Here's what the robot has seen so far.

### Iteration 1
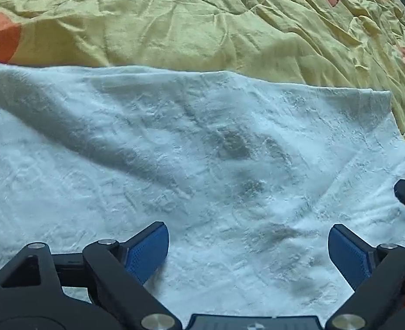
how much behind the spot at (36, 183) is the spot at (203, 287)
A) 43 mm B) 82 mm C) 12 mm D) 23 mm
D)

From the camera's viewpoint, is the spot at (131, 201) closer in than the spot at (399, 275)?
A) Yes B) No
B)


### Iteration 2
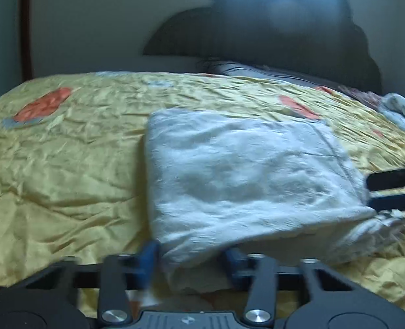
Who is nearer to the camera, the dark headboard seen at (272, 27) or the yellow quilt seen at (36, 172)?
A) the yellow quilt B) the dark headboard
A)

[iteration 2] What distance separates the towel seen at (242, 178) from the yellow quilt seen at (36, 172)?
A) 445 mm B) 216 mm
B)

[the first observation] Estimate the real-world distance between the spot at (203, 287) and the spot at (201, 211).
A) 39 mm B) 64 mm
A)

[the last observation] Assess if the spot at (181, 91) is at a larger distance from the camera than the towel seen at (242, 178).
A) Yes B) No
A)

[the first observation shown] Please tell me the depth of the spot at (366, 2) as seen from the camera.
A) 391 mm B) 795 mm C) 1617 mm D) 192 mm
A)

